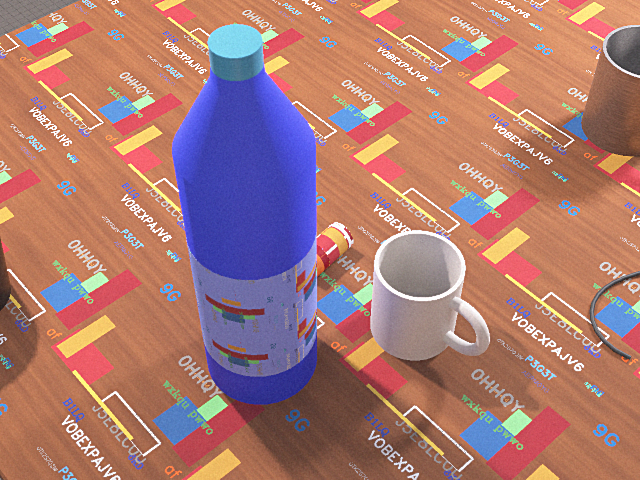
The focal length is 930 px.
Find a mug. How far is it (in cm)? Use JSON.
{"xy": [421, 318], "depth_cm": 70.0}
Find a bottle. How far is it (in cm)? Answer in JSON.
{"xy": [250, 223], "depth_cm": 55.8}
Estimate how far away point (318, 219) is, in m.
0.842
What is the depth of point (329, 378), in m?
0.732
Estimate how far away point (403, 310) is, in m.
0.697
